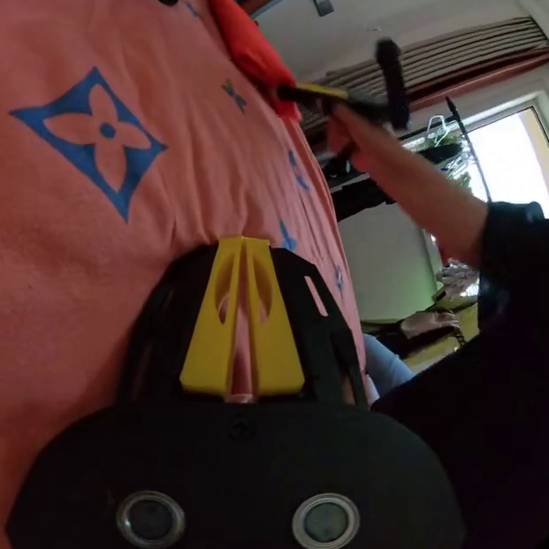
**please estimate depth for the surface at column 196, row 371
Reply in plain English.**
The depth of the surface at column 196, row 371 is 6.7cm.

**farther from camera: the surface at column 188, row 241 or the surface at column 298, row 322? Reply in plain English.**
Comparing how far the surface at column 188, row 241 and the surface at column 298, row 322 are from the camera, the farther is the surface at column 188, row 241.

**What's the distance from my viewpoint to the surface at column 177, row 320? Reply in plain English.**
From the lens, the surface at column 177, row 320 is about 7.8cm away.

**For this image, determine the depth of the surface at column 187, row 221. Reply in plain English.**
The distance from the camera to the surface at column 187, row 221 is 10.6cm.

